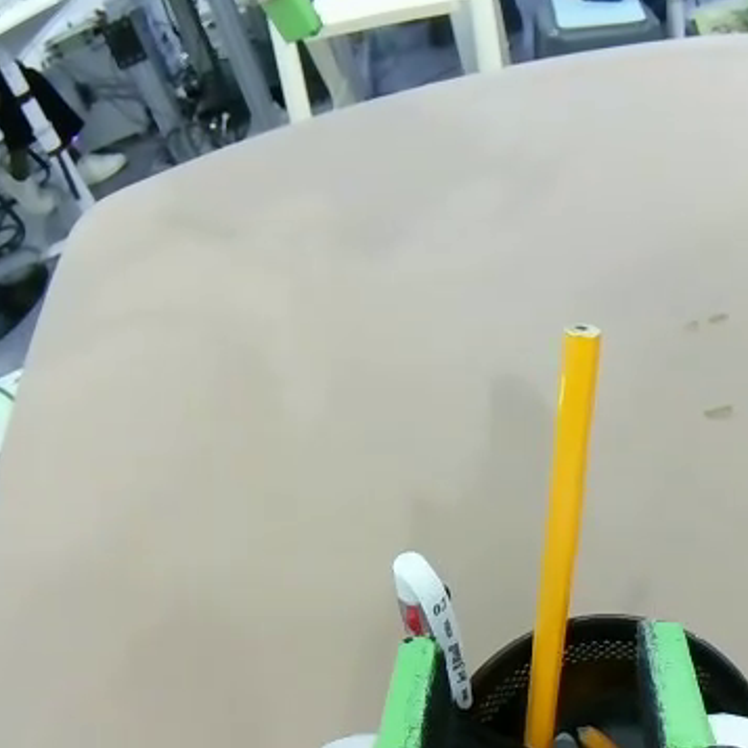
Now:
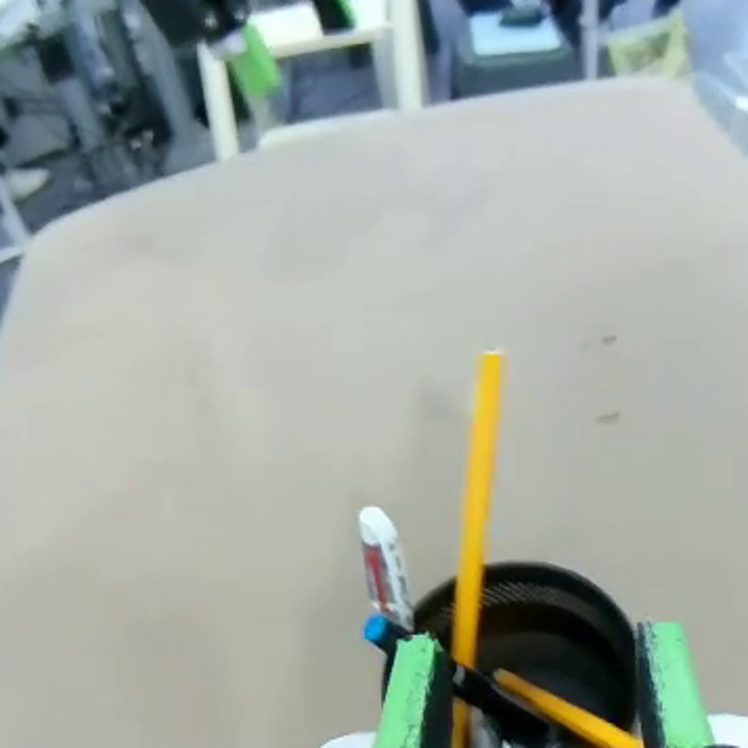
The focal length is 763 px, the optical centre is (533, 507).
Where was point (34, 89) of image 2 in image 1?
[106, 74]
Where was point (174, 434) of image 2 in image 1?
[216, 429]
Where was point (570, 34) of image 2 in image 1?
[656, 7]
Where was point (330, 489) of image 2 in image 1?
[386, 494]
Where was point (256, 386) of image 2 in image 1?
[308, 375]
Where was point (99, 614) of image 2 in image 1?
[126, 633]
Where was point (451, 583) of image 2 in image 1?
[515, 633]
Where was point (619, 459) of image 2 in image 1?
[725, 463]
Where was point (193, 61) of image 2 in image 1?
[267, 44]
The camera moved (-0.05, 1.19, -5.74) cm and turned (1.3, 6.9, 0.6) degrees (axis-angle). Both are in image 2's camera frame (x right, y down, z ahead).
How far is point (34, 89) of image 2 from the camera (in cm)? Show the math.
Same point in image 1: (106, 74)
Lens distortion: too large to triangulate
Depth ≈ 185.3 cm
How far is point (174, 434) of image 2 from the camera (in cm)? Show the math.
Same point in image 1: (216, 429)
Lens distortion: too large to triangulate
Depth ≈ 40.4 cm
